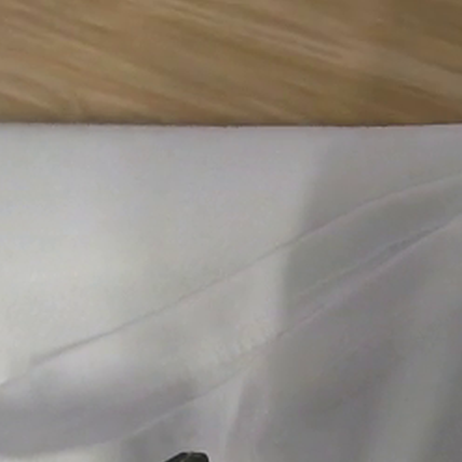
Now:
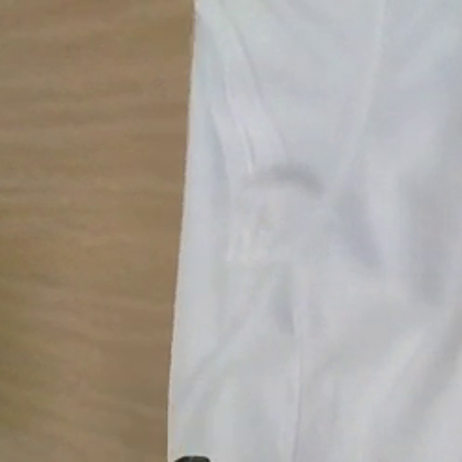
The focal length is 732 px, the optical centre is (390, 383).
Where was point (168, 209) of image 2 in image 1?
out of view
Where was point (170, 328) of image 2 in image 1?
out of view
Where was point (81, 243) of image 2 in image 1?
out of view
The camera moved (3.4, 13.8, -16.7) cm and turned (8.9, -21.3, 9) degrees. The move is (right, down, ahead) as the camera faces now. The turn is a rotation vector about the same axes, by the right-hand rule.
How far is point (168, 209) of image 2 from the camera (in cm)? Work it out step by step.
Same point in image 1: out of view, so can't triangulate
Depth ≈ 43.3 cm
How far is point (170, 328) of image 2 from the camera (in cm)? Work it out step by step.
Same point in image 1: out of view, so can't triangulate
Depth ≈ 44.9 cm
